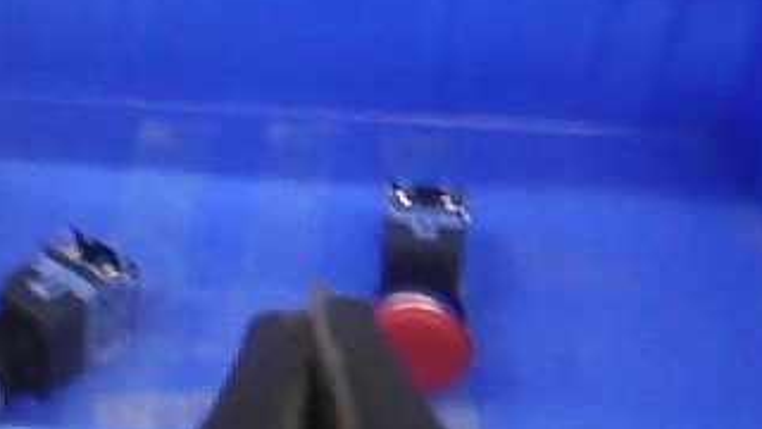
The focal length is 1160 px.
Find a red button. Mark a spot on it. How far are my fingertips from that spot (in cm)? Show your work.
Where the fingertips would meet: pixel (313, 392), depth ~ 11.7 cm
Red button: pixel (432, 339), depth ~ 36.2 cm
Ahead = object depth - fingertip depth = 36.2 - 11.7 = 24.5 cm
Right of the fingertips ~ 3.8 cm
Down from the fingertips ~ 5.0 cm
Total distance = sqrt(ahead**2 + right**2 + down**2) = sqrt(24.5**2 + 3.8**2 + 5.0**2) = 25.3 cm
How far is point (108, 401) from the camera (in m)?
0.37
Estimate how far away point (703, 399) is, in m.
0.37
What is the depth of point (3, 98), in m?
0.49
